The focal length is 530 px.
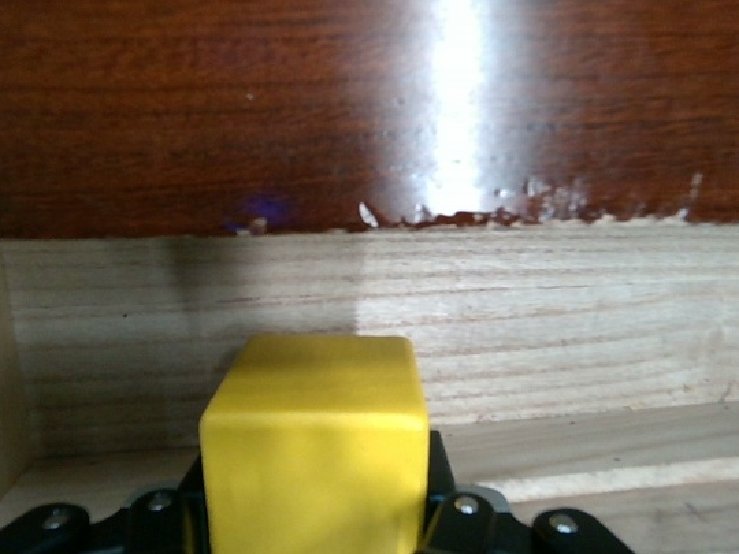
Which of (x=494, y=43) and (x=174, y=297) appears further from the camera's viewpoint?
(x=174, y=297)

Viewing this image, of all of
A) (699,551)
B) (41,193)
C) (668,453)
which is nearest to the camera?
(41,193)

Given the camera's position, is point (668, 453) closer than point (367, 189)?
No

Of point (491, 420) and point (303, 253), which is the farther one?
point (491, 420)

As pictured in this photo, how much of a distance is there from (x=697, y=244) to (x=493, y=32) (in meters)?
0.16

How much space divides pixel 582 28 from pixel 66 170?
0.10 m

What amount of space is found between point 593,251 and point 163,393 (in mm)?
174

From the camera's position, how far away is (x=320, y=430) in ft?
0.39

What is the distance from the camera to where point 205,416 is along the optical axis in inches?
4.70

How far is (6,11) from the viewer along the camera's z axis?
3.48 inches

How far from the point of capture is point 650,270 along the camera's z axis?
21.5 centimetres

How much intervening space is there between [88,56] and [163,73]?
0.01 meters

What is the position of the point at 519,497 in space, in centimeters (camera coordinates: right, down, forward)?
(5.2, 7.6, 18.3)

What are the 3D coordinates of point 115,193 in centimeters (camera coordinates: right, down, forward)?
(-4.7, -1.5, 9.6)

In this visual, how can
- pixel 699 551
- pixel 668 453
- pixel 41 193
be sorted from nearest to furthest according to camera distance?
pixel 41 193 < pixel 699 551 < pixel 668 453

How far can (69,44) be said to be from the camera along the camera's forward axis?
0.09 meters

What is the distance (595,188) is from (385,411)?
0.07m

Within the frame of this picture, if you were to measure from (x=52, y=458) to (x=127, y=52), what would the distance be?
165mm

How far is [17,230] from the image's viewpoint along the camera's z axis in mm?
95

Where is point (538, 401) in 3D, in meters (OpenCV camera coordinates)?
(0.070, 0.052, 0.220)

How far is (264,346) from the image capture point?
155 mm

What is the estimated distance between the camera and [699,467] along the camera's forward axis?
0.19m

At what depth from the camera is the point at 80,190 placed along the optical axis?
95 mm
